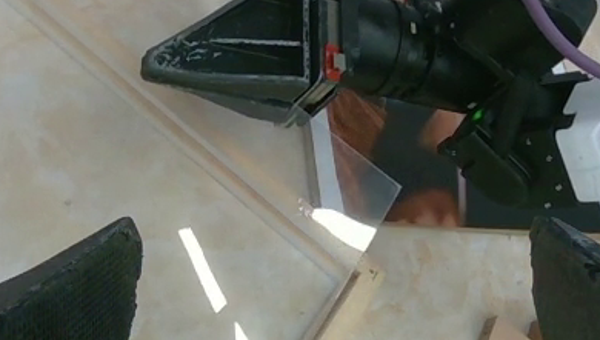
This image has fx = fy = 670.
Of the spot at [451, 117] and the spot at [286, 317], the more remote from the camera is the spot at [451, 117].
Of the spot at [337, 246] and the spot at [265, 10], the more remote from the camera is the spot at [337, 246].
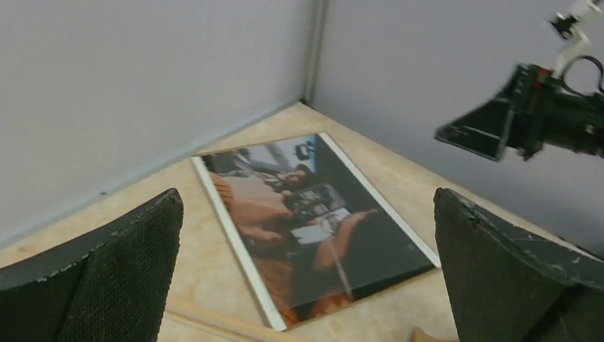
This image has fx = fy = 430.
Of the spot at [114, 139] and the spot at [525, 289], the more remote from the camera is the spot at [114, 139].
Of the spot at [341, 106] and the spot at [371, 297], the more remote from the camera is the spot at [341, 106].
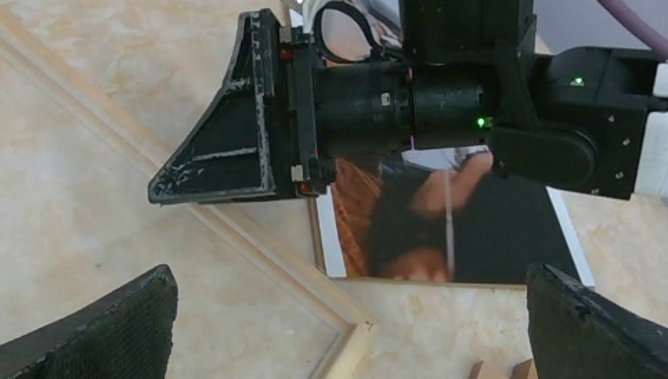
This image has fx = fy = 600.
Of the spot at [205, 79] and the spot at [318, 89], the more remote from the camera is the spot at [205, 79].
Of the spot at [353, 306] and the spot at [522, 62], the more remote from the camera is the spot at [353, 306].
